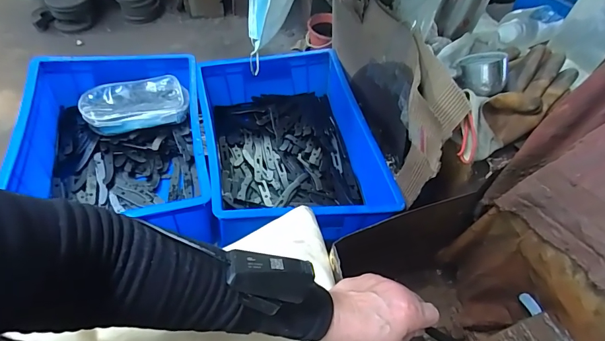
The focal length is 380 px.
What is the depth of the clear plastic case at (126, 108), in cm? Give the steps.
Endpoints: (80, 115), (188, 94)
True size ≈ 22.4 cm
Size in the image = √((188 − 80)² + (115 − 94)²) = 110 px
Depth = focal length × true size ÷ size in the image = 380 × 22.4 ÷ 110 = 77.4 cm
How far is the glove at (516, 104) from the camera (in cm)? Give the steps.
Endpoints: (473, 131), (575, 69)
True size ≈ 15.9 cm
Size in the image = √((575 − 473)² + (131 − 69)²) = 119 px
Depth = focal length × true size ÷ size in the image = 380 × 15.9 ÷ 119 = 50.8 cm
